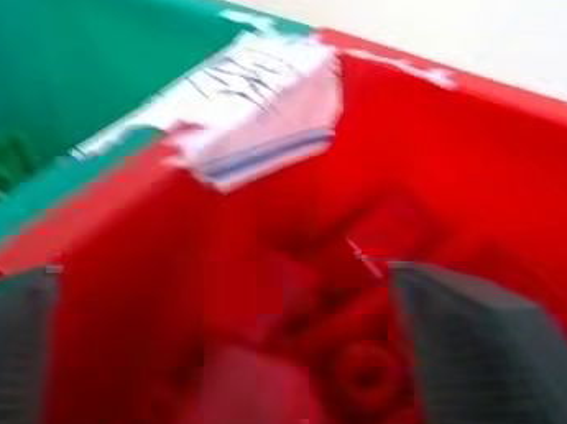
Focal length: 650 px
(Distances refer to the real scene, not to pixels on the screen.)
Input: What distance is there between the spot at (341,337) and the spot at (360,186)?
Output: About 5.0cm.
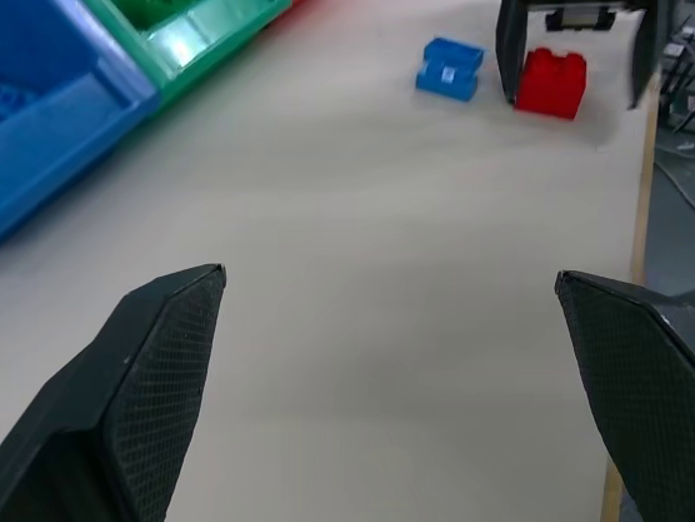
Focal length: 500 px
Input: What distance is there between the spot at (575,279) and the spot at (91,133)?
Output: About 17.9cm.
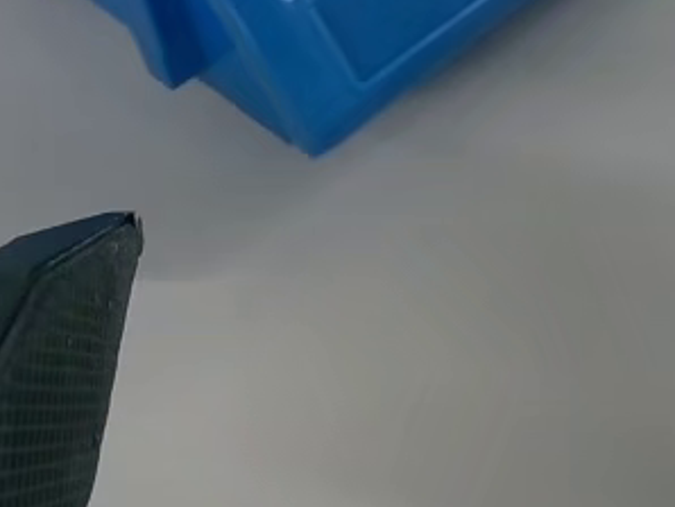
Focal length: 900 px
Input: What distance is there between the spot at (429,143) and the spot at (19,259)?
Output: About 14.1cm.
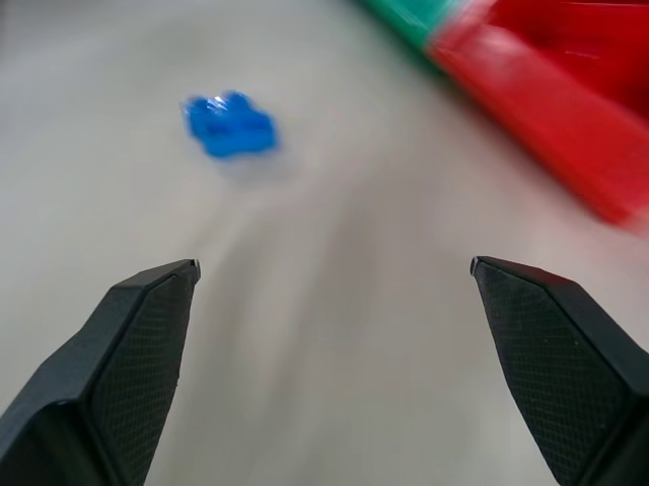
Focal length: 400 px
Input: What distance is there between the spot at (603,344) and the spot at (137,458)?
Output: About 7.8cm.
